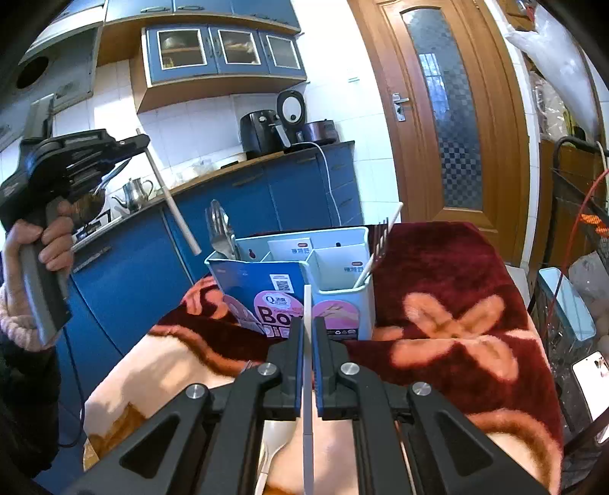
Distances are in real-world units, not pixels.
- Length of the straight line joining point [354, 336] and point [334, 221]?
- 46.9 inches
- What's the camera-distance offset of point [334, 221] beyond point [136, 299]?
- 30.1 inches
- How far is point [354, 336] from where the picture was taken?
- 9.8 inches
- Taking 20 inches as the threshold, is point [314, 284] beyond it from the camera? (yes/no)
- no
